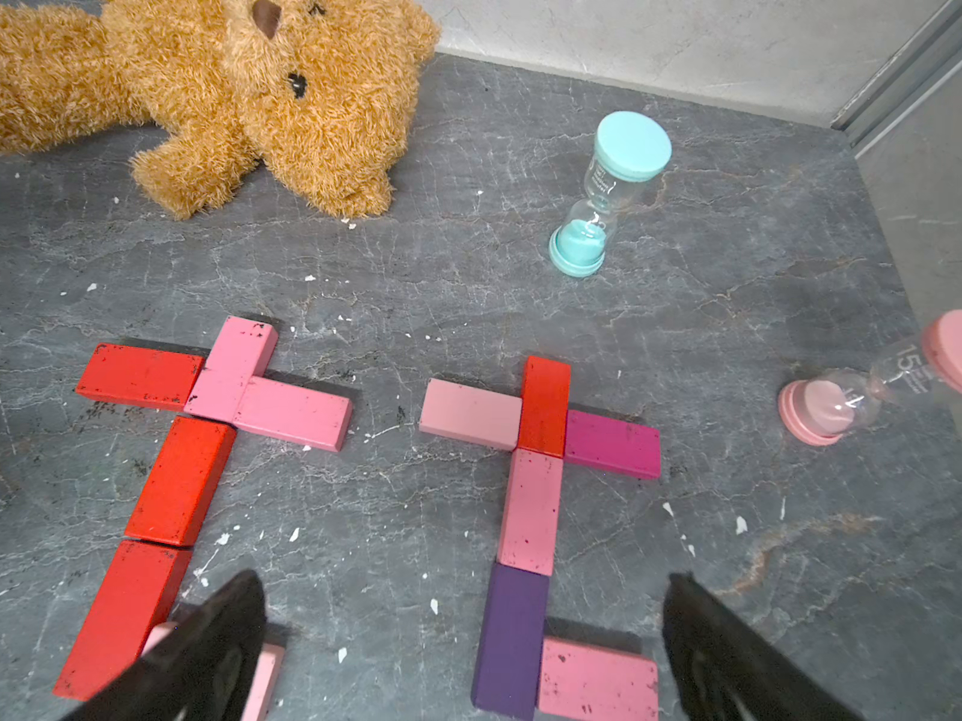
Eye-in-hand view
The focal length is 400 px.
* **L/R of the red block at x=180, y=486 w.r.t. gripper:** left
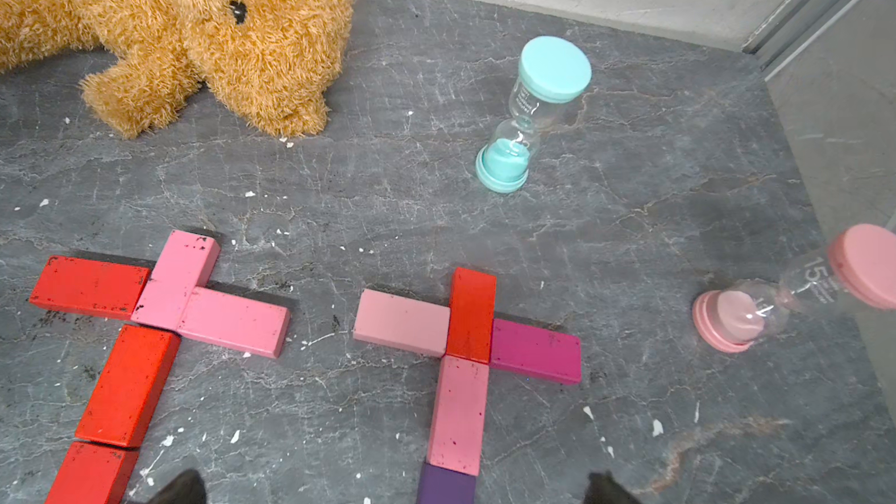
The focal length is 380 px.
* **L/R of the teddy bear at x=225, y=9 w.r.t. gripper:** left
